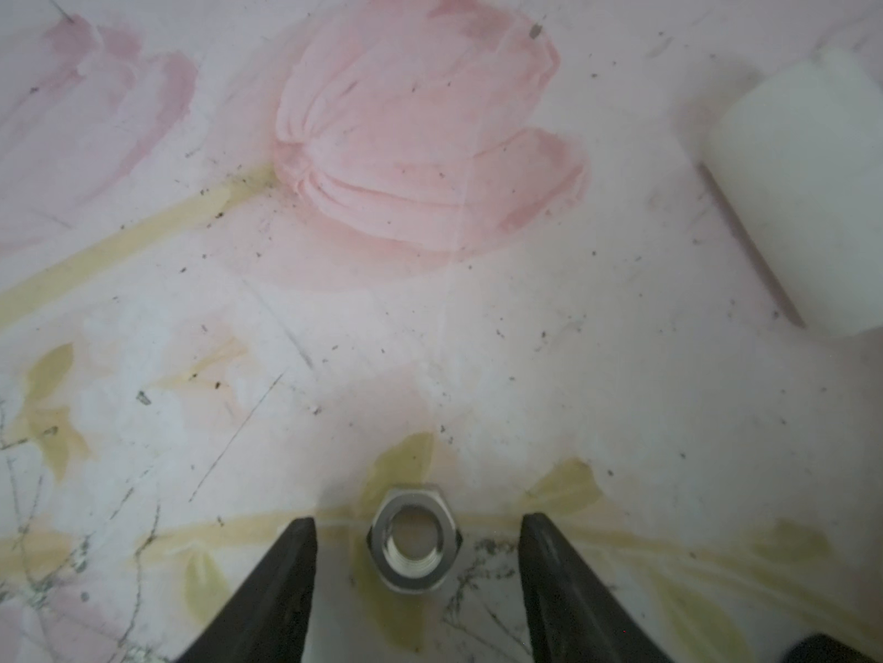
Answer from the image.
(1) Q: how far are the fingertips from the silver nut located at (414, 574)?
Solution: about 0.7 centimetres
